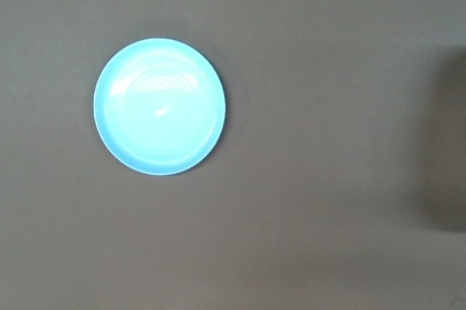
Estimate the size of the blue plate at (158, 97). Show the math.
True size ≈ 18.3 cm
Opposite edges: (159, 39), (159, 174)
Size in the image = 174 - 39 = 135 px
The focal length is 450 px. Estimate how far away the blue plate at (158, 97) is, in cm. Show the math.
Distance from the camera = focal length · true size / size in the image = 450 · 18.3 / 135 = 61.0 cm
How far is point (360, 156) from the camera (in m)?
0.632
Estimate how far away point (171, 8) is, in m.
0.602
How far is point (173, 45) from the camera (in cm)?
59.9
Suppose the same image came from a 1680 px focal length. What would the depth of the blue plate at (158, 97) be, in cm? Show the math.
Distance from the camera = focal length · true size / size in the image = 1680 · 18.3 / 135 = 227.7 cm
